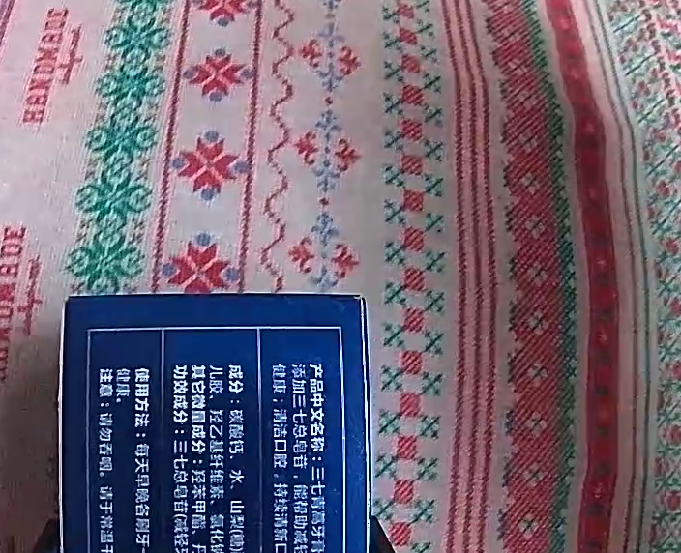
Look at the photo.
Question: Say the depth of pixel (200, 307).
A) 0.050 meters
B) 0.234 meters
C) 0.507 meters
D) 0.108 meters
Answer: D

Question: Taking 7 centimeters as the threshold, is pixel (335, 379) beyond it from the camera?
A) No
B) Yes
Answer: B

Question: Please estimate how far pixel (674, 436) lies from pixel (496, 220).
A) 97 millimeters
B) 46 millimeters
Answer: A

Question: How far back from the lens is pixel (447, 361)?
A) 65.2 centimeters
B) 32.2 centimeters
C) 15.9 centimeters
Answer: C

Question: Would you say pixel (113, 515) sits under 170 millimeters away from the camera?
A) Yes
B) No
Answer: A

